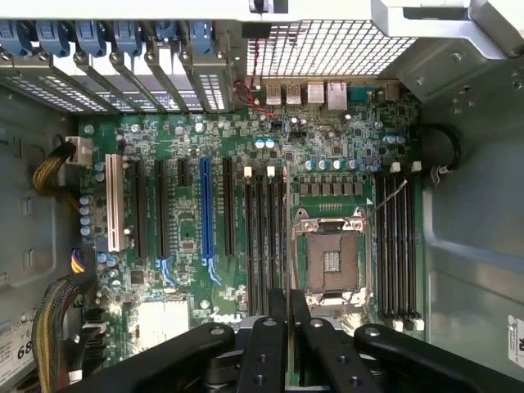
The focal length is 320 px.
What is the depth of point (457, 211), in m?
0.267
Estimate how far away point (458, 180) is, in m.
0.263
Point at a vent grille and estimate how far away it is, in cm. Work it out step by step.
Pixel: (304, 48)
Opposite edges: (248, 49), (408, 46)
Size in the image = sqrt((408 - 248)^2 + (49 - 46)^2) = 160 px
Physical size ≈ 10.8 cm
Depth = focal length * physical size / size in the image = 320 * 10.8 / 160 = 21.6 cm
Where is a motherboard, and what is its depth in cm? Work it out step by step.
Pixel: (210, 210)
Opposite edges: (82, 241), (420, 218)
Size in the image = sqrt((420 - 82)^2 + (241 - 218)^2) = 339 px
Physical size ≈ 31.9 cm
Depth = focal length * physical size / size in the image = 320 * 31.9 / 339 = 30.1 cm
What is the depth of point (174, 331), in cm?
29.5
